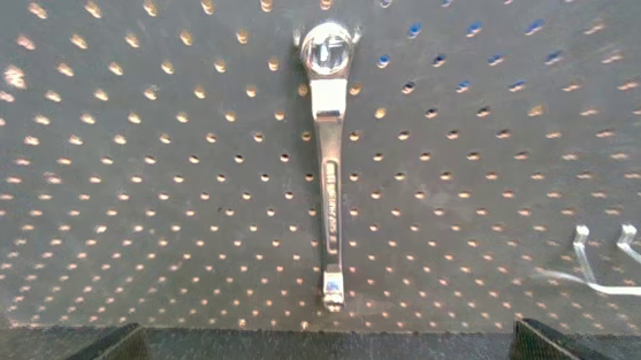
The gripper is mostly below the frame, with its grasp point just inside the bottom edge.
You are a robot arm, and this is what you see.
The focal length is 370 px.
[INFO] the triangular hook at (611, 265) L/R of the gripper: right
[INFO] forward reach from the gripper tips to the silver wrench at (328, 173) (centimetres): 11.3
[INFO] required vertical end effector shift to the silver wrench at (328, 173), wrist frame (centimetres; positive means up): 0.4
[INFO] side offset from the fingertips to the pegboard at (134, 173) (centimetres; positive means right): -12.0
[INFO] the triangular hook at (611, 265) along-axis distance ahead of gripper (centimetres): 14.9
